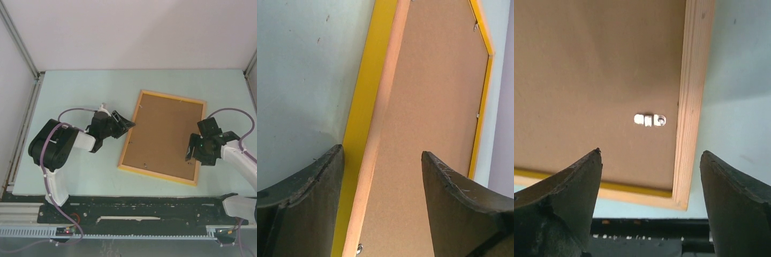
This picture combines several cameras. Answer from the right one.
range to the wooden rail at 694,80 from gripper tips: 6.2 cm
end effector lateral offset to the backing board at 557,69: left 7.3 cm
